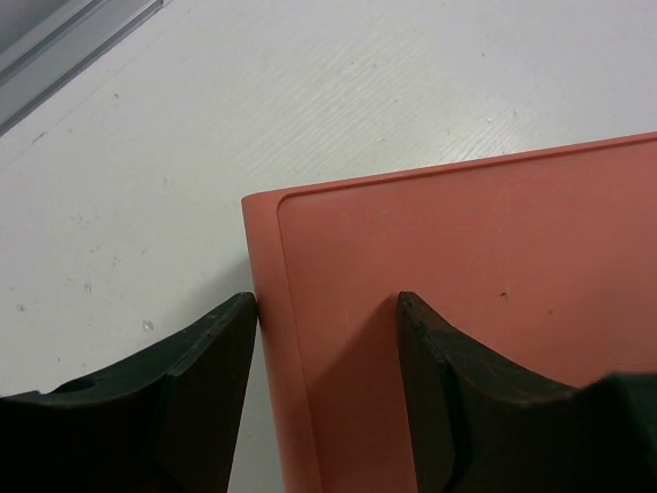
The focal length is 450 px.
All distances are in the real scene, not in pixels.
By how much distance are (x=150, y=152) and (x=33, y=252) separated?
0.099 meters

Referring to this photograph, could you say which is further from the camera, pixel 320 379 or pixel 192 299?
pixel 192 299

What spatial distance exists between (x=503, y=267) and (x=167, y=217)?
22.0cm

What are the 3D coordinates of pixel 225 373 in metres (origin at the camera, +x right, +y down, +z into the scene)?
(-0.026, 0.032, 0.112)

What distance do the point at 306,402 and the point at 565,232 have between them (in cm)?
10.3

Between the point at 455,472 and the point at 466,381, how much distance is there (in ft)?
0.049

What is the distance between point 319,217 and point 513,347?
7.8 cm

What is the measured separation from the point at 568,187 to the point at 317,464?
0.125 meters

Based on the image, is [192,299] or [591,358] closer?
[591,358]

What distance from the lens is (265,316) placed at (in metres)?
0.147

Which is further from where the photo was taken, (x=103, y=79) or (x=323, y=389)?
(x=103, y=79)

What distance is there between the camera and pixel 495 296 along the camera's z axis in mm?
148

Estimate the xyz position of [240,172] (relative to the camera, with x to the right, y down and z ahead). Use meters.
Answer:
(-0.058, -0.049, 0.296)

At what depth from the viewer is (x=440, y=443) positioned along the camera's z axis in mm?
81

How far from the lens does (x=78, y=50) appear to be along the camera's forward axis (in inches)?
12.17

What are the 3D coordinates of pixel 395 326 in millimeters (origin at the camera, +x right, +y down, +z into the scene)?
(22, 26, 147)

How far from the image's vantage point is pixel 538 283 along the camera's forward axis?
5.82 inches

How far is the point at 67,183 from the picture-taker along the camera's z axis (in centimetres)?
29.5

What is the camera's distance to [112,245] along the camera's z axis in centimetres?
29.2

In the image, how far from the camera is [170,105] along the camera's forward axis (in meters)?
0.299

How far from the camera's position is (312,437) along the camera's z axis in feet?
0.473
